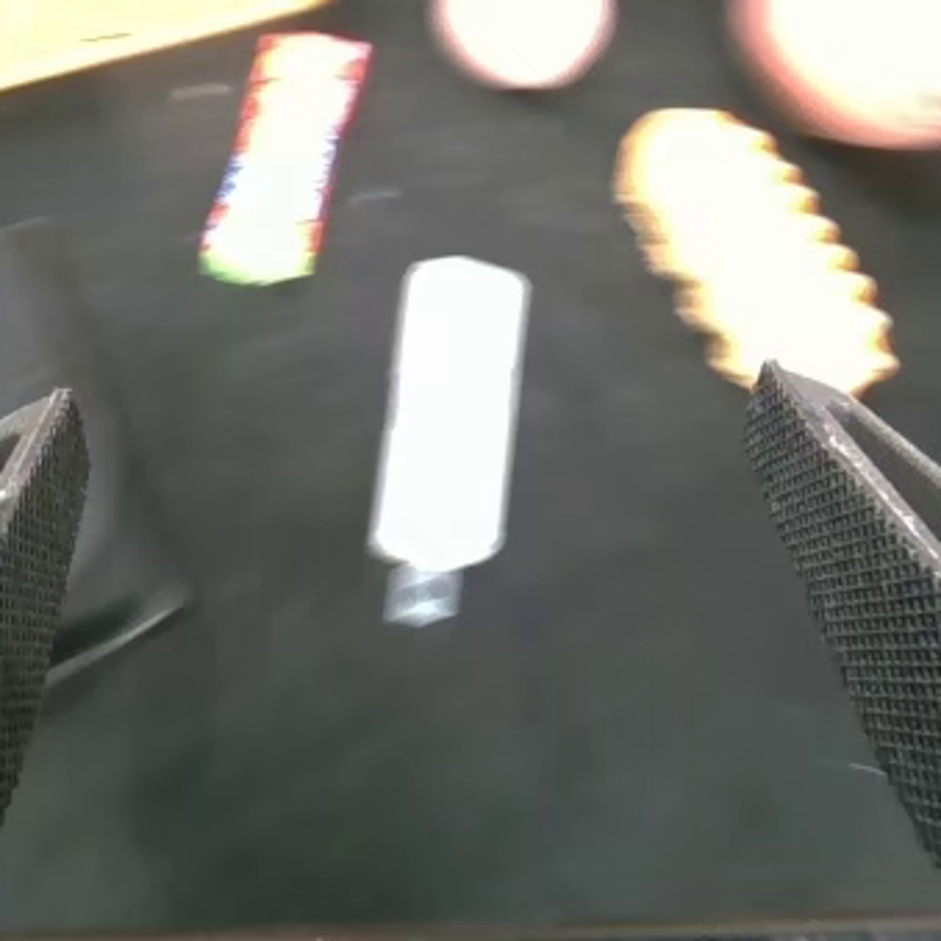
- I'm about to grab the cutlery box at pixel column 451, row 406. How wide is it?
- 5.1 centimetres
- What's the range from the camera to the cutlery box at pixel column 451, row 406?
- 33.4 centimetres
